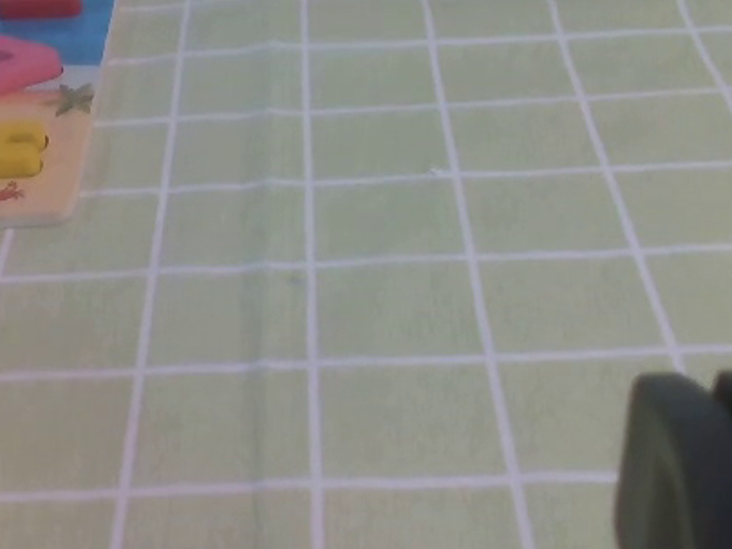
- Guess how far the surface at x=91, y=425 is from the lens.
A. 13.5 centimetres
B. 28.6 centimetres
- B
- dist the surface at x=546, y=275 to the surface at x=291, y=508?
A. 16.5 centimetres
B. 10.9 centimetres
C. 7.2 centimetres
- B
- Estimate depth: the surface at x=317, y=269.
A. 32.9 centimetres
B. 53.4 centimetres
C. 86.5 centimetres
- A
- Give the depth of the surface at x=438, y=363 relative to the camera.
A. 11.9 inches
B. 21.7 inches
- A
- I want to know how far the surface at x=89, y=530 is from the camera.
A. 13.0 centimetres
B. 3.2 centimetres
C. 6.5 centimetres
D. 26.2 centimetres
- D
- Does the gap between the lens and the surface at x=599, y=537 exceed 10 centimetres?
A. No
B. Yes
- B
